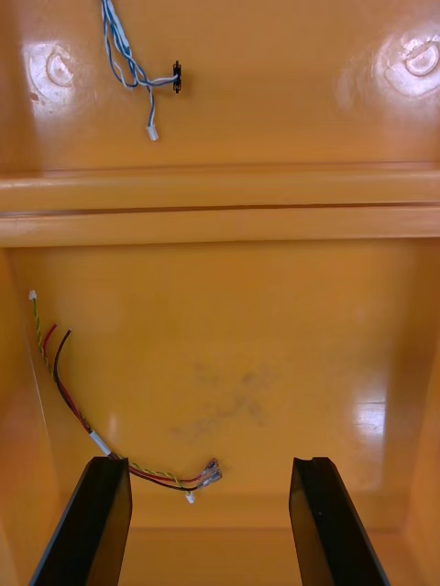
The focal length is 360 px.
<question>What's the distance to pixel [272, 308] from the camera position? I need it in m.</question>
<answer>0.253 m or so.</answer>
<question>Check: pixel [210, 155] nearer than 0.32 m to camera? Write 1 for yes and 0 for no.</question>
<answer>1</answer>
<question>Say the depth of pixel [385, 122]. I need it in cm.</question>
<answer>21.5 cm, roughly.</answer>
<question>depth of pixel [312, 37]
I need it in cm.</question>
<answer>That's 20.1 cm.</answer>
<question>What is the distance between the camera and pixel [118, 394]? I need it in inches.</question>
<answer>Depth: 11.0 in.</answer>
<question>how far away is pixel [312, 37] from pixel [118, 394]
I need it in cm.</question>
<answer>Estimated: 26.8 cm.</answer>
